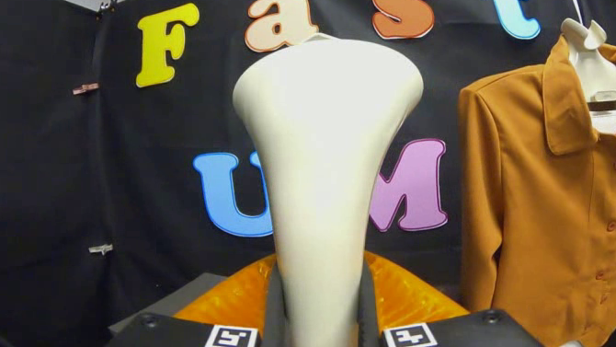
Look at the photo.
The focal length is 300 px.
Question: Depth ordering question: point (x=530, y=242) in front of point (x=209, y=111) relative to the camera? (yes/no)
Answer: Yes.

Question: Depth ordering question: point (x=249, y=220) in front of point (x=477, y=293) relative to the camera? (yes/no)
Answer: No.

Question: Depth ordering question: point (x=402, y=260) in front of point (x=516, y=202) relative to the camera? (yes/no)
Answer: No.

Question: point (x=540, y=95) further than 620 mm from cam
(yes/no)
Answer: No.

Question: Estimate the real-world distance between point (x=530, y=242) and point (x=402, y=260). No need to be exact.
Answer: Roughly 607 mm.

